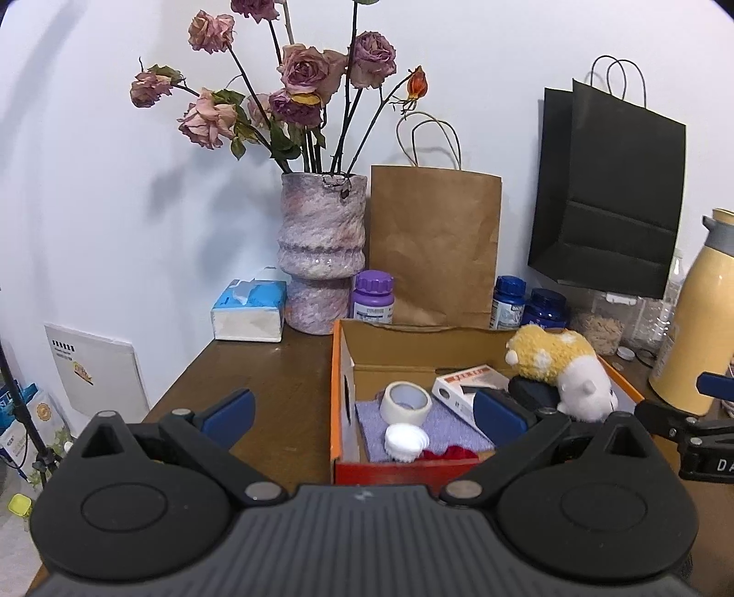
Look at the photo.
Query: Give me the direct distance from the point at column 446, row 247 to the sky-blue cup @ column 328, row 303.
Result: This photo doesn't show any sky-blue cup.
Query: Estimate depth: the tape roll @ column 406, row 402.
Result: The depth is 34.8 centimetres.
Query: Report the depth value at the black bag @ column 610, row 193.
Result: About 40.9 centimetres from the camera.
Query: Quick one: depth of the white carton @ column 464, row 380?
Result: It's 37.7 centimetres away.
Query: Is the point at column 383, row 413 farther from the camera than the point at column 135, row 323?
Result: No
